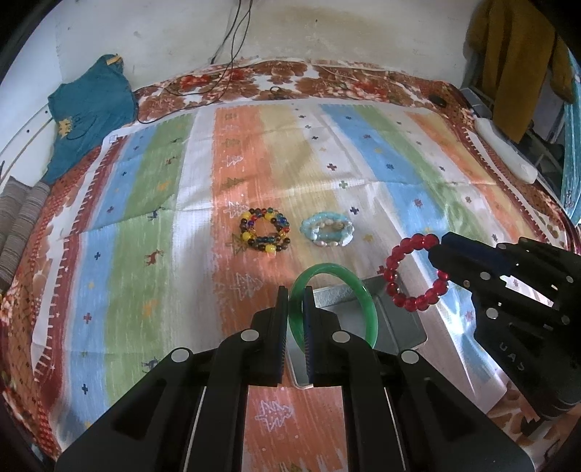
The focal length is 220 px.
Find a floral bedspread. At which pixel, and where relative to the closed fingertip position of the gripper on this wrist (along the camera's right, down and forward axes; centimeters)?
(327, 78), offset (12.9, -66.4, 57.1)

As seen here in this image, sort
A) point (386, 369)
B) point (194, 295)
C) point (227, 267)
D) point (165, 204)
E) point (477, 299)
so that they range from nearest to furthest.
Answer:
1. point (386, 369)
2. point (477, 299)
3. point (194, 295)
4. point (227, 267)
5. point (165, 204)

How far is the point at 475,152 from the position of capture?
0.589m

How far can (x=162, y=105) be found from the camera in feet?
1.912

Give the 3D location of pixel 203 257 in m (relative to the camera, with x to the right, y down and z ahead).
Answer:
(-0.128, 0.025, 0.296)

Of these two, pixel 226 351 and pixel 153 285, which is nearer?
pixel 226 351

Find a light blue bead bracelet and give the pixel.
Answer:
[327, 231]

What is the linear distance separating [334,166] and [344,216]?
0.128m

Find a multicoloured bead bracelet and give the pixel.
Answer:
(265, 234)

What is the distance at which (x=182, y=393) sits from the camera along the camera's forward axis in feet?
0.153

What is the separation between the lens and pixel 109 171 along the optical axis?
40.6 cm

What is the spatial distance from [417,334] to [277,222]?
9.81 inches

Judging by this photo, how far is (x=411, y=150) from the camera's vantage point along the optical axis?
0.507 meters

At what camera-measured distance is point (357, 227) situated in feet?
1.135

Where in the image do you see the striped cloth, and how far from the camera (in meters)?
(145, 203), 0.345 meters

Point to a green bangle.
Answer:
[365,296]

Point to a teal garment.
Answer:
[87, 113]

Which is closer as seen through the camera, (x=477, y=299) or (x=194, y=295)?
(x=477, y=299)

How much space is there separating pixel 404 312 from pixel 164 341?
0.940 feet

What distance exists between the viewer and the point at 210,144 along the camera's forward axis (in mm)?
448

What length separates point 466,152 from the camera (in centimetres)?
57.1

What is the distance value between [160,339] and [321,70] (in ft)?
3.243

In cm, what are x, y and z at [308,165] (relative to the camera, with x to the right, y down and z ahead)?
(2.8, -14.6, 42.0)
